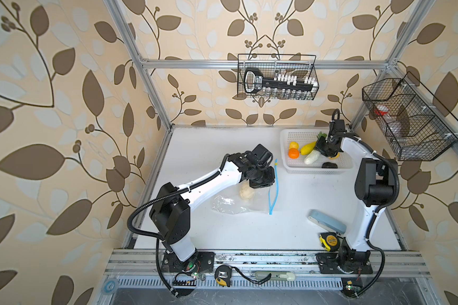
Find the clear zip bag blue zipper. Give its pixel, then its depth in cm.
(243, 197), 89.3 cm
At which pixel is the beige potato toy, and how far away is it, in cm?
(247, 192), 88.4 cm
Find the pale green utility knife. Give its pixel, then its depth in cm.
(259, 275), 72.2 cm
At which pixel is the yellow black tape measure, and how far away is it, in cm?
(330, 241), 77.9 cm
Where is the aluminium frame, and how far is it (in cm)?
(145, 65), 93.0 cm
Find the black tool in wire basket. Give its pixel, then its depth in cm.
(254, 82), 85.9 cm
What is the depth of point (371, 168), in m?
0.556
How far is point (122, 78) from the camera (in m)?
0.842
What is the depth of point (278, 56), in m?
0.923
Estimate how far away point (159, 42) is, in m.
0.877
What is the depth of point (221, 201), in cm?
90.1
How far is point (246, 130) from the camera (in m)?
1.224
